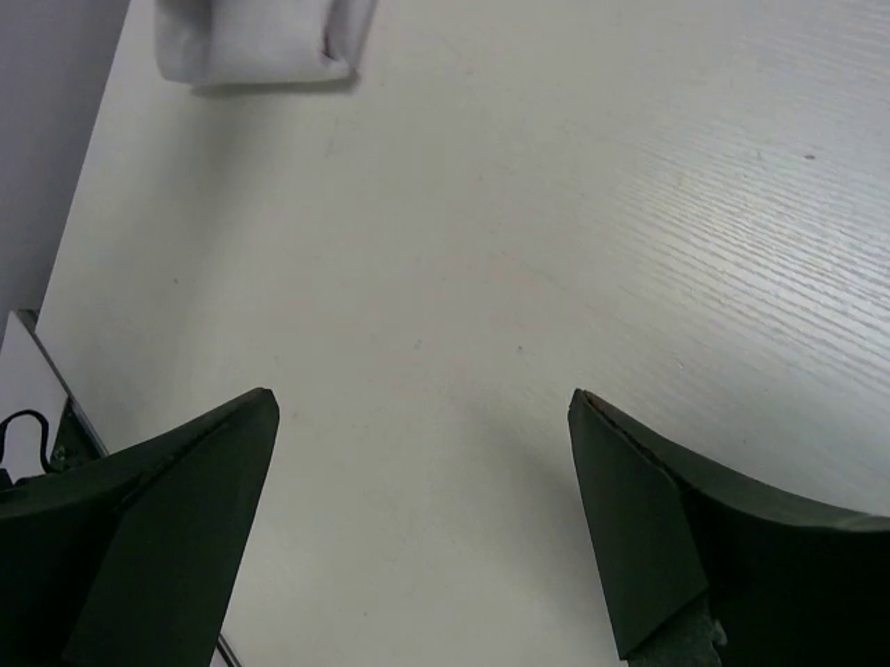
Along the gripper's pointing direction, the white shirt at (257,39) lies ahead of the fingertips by 13 inches.
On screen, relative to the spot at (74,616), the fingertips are higher.
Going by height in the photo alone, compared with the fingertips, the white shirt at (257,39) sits higher.
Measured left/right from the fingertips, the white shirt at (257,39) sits 5 inches left.
